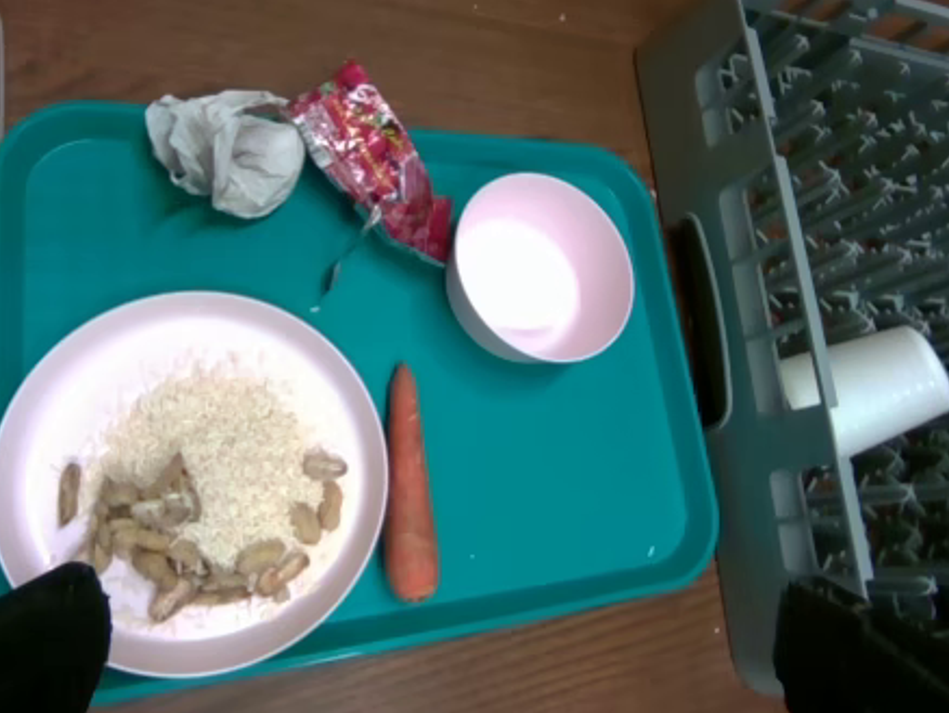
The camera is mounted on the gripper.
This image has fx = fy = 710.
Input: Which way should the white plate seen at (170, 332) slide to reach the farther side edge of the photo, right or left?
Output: right
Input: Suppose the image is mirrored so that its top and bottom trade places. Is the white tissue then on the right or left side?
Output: left
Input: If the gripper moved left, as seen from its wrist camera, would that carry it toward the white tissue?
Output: yes
